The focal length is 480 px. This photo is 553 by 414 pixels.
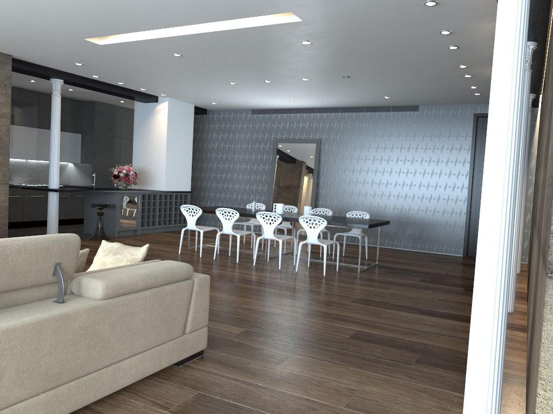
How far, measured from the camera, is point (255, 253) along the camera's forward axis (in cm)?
719

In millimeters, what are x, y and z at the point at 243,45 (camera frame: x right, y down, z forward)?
(-424, -2067, 6120)

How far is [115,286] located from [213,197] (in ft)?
31.6

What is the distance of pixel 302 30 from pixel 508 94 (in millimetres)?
3345

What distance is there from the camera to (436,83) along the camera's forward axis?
773 centimetres

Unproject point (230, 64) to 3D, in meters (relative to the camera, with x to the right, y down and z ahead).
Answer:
(-0.69, -2.14, 7.20)

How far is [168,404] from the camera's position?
270 centimetres

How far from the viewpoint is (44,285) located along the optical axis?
256cm

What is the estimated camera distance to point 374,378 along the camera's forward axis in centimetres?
322

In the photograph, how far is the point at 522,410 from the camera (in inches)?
113

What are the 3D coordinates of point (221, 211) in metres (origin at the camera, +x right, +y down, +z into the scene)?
(-0.85, 0.07, 7.45)

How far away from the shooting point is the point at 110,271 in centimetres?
285

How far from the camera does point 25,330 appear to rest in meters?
2.18

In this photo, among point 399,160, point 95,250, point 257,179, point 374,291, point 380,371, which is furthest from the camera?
point 257,179

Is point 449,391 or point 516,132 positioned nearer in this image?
point 516,132

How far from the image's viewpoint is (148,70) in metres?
7.92

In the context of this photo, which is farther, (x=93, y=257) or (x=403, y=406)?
(x=93, y=257)

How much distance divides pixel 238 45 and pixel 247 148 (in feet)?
18.6

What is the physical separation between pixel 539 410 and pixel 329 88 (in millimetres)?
7411

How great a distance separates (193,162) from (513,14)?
10574mm

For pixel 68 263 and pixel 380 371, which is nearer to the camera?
pixel 68 263

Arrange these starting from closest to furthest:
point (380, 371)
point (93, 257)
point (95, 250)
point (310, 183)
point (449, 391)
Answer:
1. point (449, 391)
2. point (380, 371)
3. point (93, 257)
4. point (95, 250)
5. point (310, 183)

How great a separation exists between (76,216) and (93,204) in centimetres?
281
